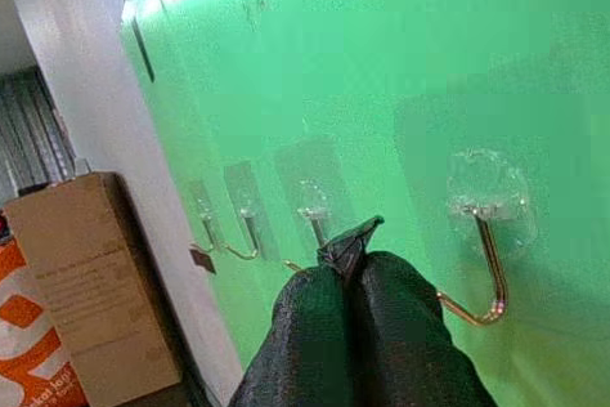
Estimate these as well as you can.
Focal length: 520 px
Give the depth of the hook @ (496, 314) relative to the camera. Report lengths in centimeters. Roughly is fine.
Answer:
approximately 12 centimetres
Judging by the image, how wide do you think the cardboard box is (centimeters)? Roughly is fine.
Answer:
approximately 18 centimetres
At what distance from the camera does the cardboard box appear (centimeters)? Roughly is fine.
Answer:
approximately 87 centimetres
